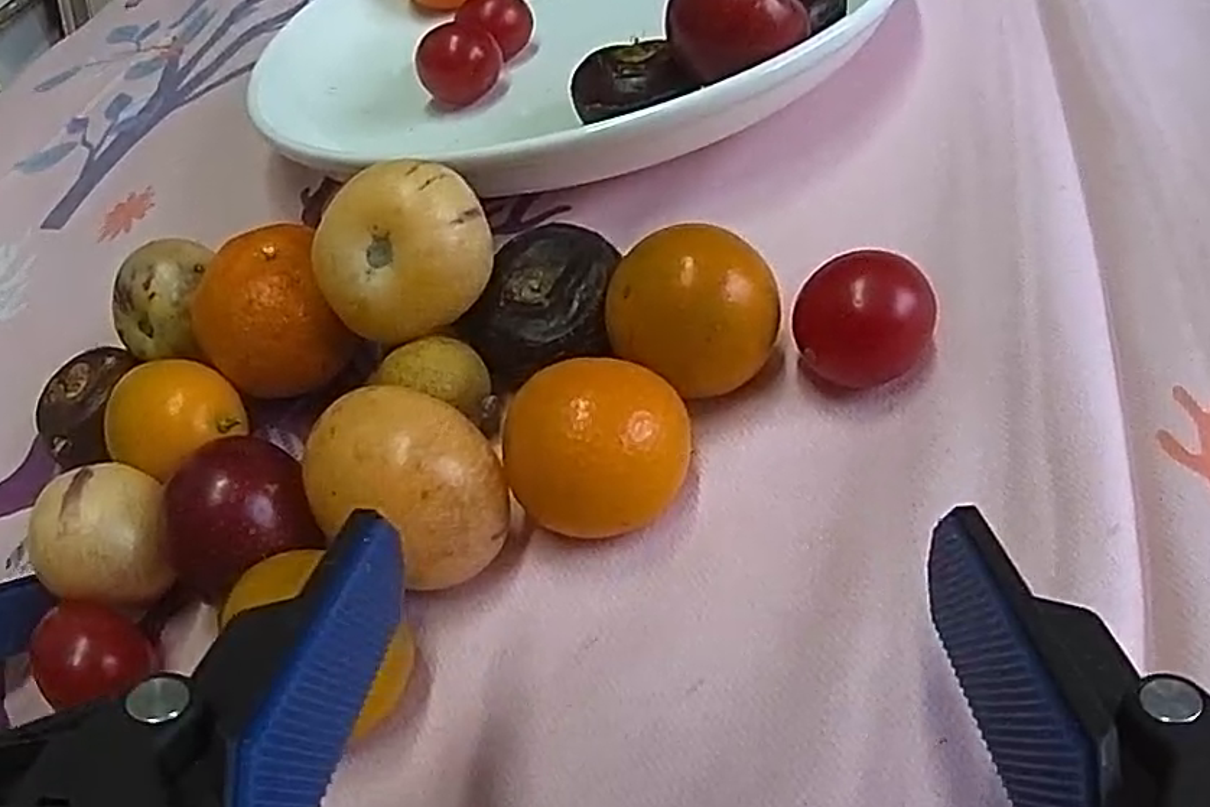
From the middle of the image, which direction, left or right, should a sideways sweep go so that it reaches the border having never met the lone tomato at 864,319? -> Left.
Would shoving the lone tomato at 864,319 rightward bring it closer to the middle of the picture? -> No.
